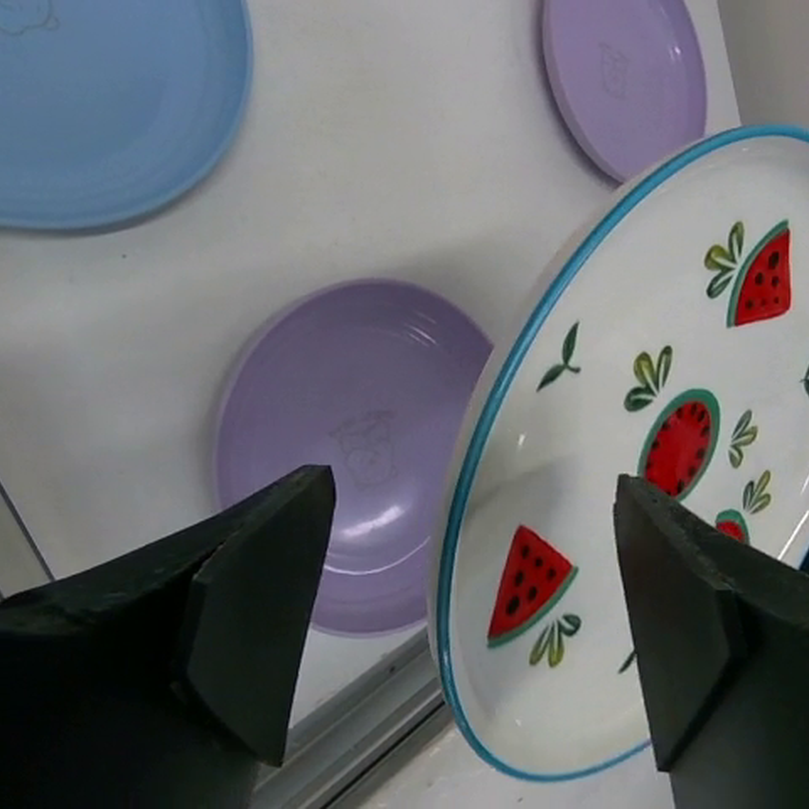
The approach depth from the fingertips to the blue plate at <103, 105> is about 0.21 m.
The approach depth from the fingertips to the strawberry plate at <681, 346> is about 0.06 m.
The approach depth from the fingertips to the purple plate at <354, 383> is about 0.17 m.
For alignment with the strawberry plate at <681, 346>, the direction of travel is right.
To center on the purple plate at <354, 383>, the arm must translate left.
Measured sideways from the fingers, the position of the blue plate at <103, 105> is 0.17 m to the left.
